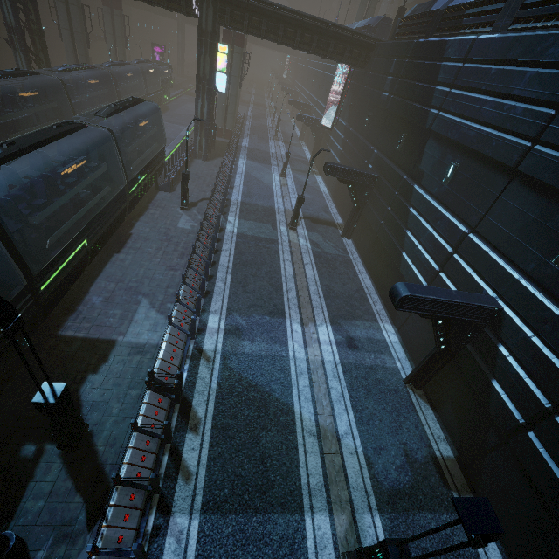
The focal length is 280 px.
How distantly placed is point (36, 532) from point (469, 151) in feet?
58.9

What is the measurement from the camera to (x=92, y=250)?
41.7 feet

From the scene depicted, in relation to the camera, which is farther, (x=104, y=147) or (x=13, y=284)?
(x=104, y=147)

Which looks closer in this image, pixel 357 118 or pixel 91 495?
pixel 91 495

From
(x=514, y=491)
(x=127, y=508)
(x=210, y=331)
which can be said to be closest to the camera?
(x=127, y=508)

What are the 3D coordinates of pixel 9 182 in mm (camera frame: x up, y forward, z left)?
(3539, 10156, 9823)

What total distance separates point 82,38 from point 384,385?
41.0 metres

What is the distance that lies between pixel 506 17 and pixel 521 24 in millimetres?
1049

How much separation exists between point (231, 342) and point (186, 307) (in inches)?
94.2

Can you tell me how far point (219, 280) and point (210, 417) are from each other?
6834 mm

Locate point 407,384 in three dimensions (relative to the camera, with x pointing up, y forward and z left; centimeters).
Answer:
(-448, 1190, -545)

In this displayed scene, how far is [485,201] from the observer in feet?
34.0

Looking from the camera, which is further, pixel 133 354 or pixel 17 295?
pixel 133 354

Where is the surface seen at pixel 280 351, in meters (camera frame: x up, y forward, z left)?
(-3.02, 11.70, -0.05)

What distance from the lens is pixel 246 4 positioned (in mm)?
19859

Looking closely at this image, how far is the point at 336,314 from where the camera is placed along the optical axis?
46.9 ft

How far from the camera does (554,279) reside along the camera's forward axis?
7828 millimetres

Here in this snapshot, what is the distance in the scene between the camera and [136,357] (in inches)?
395

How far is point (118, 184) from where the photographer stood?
15.1 m

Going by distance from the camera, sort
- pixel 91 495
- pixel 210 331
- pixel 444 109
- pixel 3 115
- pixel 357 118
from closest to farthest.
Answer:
pixel 91 495, pixel 210 331, pixel 444 109, pixel 3 115, pixel 357 118

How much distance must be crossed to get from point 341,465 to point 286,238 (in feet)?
44.8

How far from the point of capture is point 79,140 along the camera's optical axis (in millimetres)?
13531

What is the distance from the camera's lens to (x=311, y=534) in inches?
290
